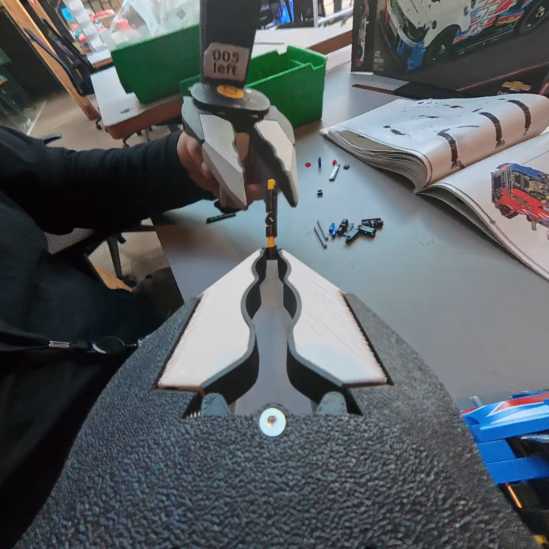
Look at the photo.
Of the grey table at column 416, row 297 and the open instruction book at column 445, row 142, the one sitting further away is the open instruction book.
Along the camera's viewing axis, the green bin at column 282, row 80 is 43 cm out.
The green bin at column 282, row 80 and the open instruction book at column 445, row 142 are 31 cm apart.
